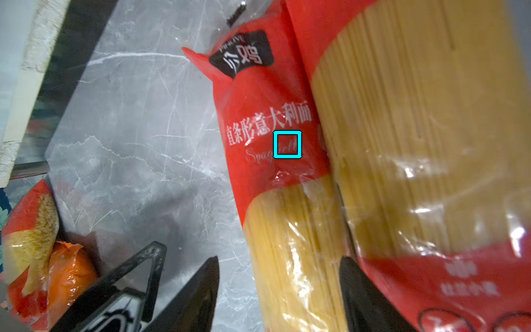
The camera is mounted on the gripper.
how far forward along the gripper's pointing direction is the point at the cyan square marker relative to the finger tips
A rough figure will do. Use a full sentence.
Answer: Depth-wise, along the approach, the point at the cyan square marker lies in front of the fingers by 3 centimeters.
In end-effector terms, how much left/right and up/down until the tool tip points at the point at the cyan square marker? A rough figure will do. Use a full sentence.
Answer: To point right at the point at the cyan square marker, I need to shift 1 centimeter to the right and 5 centimeters up.
